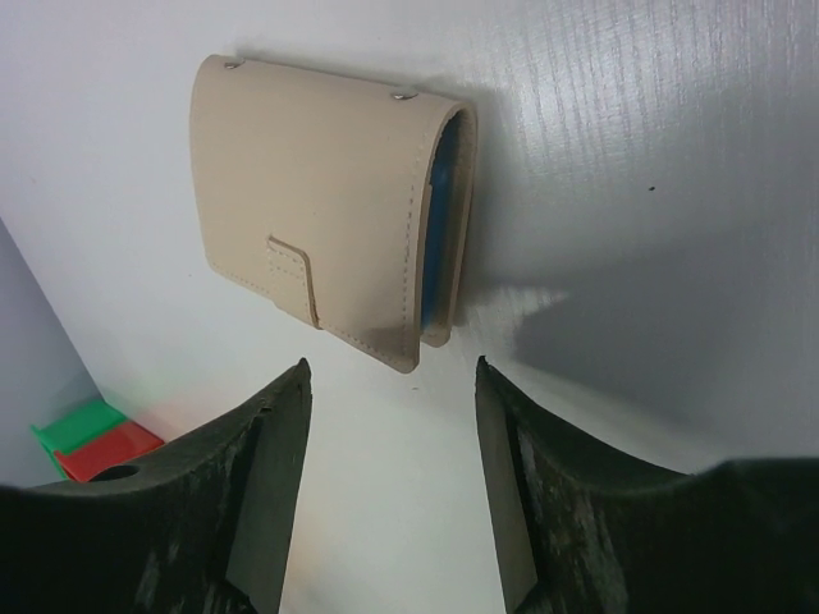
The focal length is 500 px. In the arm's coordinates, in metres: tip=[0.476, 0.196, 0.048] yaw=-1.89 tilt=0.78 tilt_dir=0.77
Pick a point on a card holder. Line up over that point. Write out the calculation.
Card holder: pixel (311, 160)
Where the gripper would land: (403, 368)
Offset right in the image ~ -0.032 m
Offset up in the image ~ 0.058 m
Image right, in the arm's axes = (cos(yaw), sin(yaw)) = (cos(-1.89), sin(-1.89)) = (-0.314, -0.949)
Image up, in the arm's axes = (-sin(yaw), cos(yaw)) = (0.949, -0.314)
Move = offset right * image right + offset up * image up = -0.032 * (-0.314, -0.949) + 0.058 * (0.949, -0.314) = (0.065, 0.012) m
Goal = tip + move = (0.476, 0.196) + (0.065, 0.012) = (0.541, 0.208) m
Distance to move = sqrt(0.065**2 + 0.012**2) = 0.066 m
Lined up before the move (within 0.02 m)? 0.066 >= 0.02, so no
